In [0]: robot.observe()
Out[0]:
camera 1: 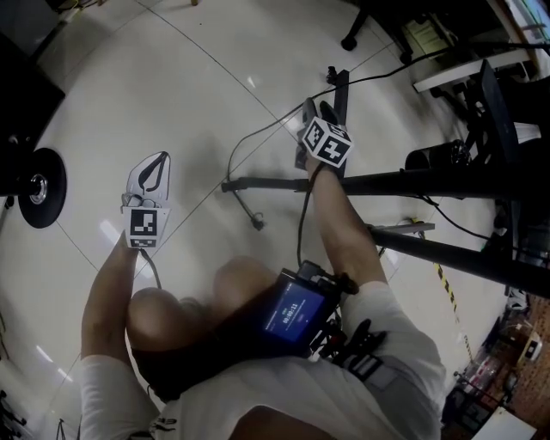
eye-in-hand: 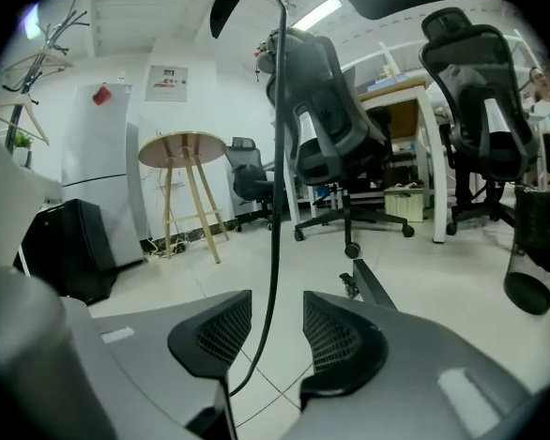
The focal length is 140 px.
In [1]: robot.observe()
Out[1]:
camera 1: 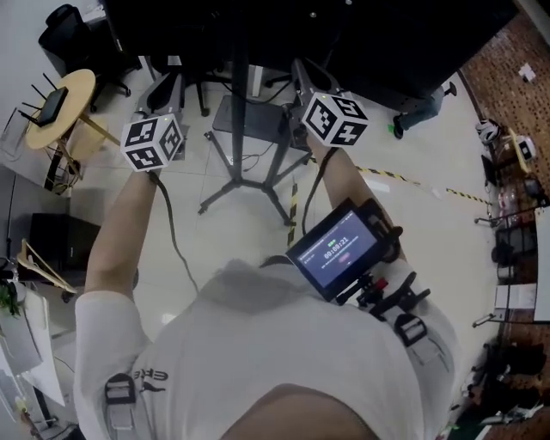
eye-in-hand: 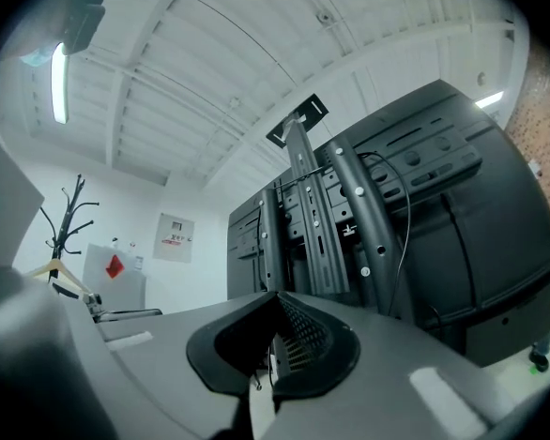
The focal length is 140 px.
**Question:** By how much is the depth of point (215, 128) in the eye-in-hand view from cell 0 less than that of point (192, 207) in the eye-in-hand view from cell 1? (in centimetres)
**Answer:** 44.1

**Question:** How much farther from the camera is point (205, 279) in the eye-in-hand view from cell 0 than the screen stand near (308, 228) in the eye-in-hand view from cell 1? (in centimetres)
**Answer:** 25.8

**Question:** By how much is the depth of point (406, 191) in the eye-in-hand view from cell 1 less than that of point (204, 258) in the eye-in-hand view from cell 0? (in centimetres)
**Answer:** 64.9

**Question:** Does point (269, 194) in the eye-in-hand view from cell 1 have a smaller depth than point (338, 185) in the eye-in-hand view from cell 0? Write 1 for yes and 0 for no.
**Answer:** 1

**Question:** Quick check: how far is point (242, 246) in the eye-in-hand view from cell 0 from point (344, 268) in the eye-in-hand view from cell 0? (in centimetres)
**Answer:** 68.0

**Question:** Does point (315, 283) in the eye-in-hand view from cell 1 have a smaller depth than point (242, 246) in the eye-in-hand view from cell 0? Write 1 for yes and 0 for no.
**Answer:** 1

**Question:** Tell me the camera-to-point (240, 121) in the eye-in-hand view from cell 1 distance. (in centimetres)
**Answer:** 140.6

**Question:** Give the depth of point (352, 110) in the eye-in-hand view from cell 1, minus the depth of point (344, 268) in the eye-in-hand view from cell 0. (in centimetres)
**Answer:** 84.4

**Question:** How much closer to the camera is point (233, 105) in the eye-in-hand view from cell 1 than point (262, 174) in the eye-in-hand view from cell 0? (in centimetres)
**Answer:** 59.0

